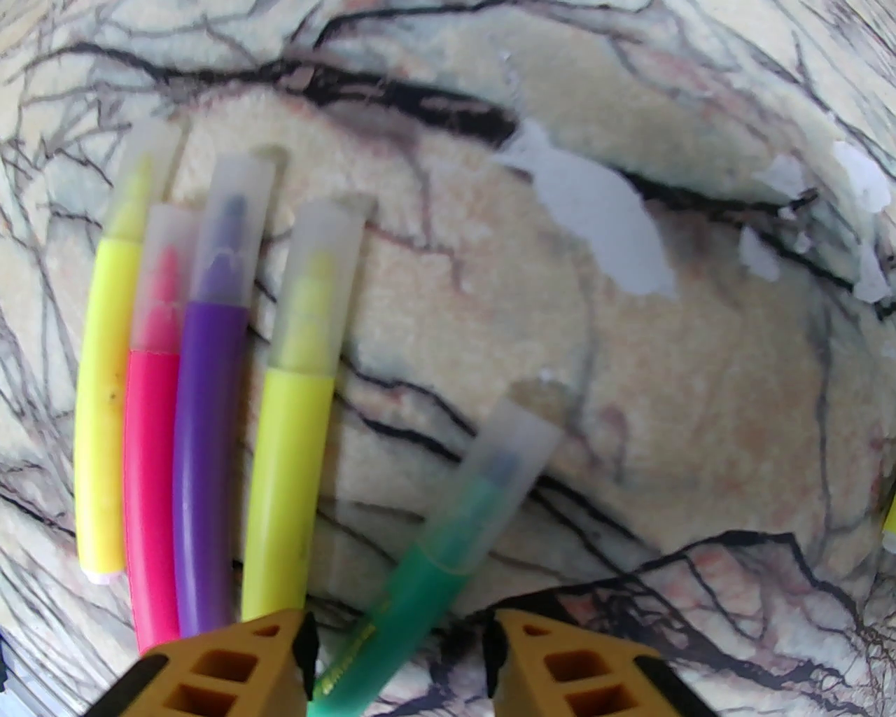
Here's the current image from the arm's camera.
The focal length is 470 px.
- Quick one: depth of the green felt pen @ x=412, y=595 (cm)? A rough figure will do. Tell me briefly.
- Estimated at 9 cm.
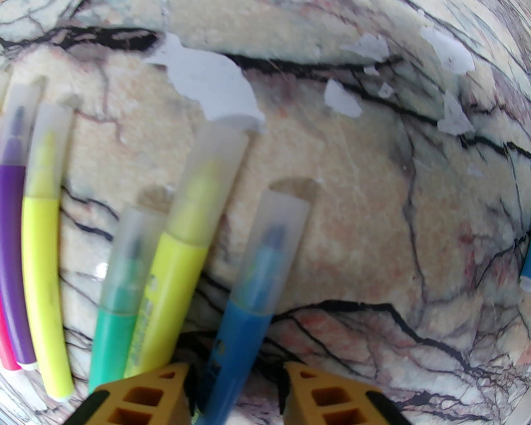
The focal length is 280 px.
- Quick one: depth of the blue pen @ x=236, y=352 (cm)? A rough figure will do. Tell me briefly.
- Estimated at 8 cm.
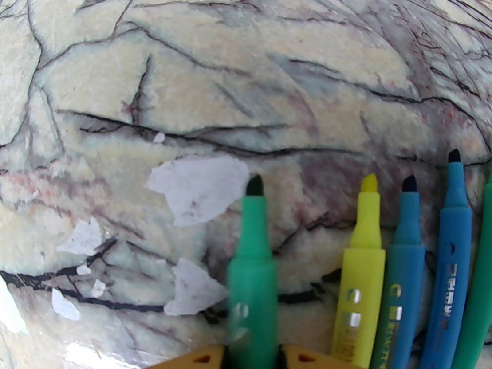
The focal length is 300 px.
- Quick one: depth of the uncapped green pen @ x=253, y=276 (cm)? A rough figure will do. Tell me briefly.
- Estimated at 8 cm.
